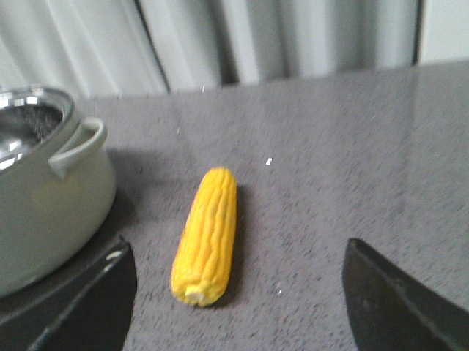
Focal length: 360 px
**Given the yellow corn, is the pot at pixel [57, 177] down or up from it in the picture?**
up

**hey, in this photo is the pot at pixel [57, 177] on the left or right side of the yellow corn?**
left

**Is the yellow corn less broad than 1.1 in? Reply YES or NO.**
NO

